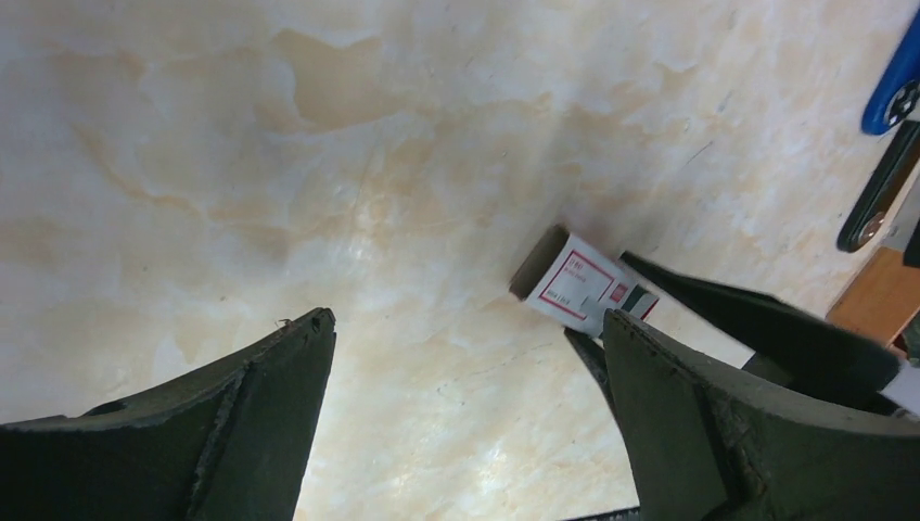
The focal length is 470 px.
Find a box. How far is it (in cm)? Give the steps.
Location: (570, 282)
Endpoints: (561, 323), (607, 258)
Size in pixels = √((607 − 561)² + (323 − 258)²) = 80 px
Real size ≈ 3.9 cm
Depth = focal length × real size ÷ size in pixels = 470 × 3.9 ÷ 80 = 22.9 cm
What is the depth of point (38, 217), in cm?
12.5
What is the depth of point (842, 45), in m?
0.250
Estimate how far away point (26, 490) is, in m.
0.050
